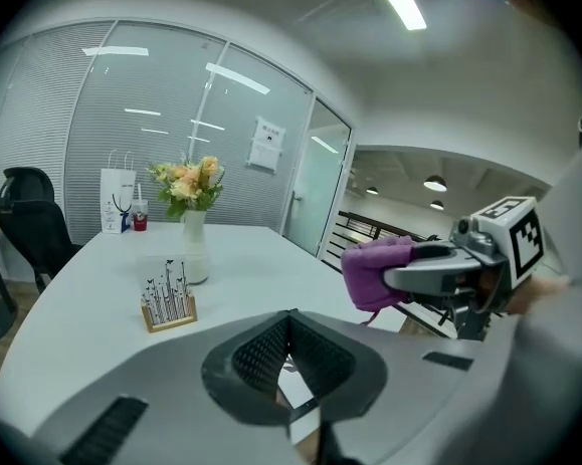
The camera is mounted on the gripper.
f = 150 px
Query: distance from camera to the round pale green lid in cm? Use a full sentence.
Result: I don't see a round pale green lid.
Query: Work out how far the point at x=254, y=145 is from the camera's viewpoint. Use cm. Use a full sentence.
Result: The point at x=254, y=145 sits 123.7 cm from the camera.
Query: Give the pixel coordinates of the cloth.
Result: x=372, y=272
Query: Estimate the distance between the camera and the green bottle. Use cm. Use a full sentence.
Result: The camera can't see the green bottle from here.
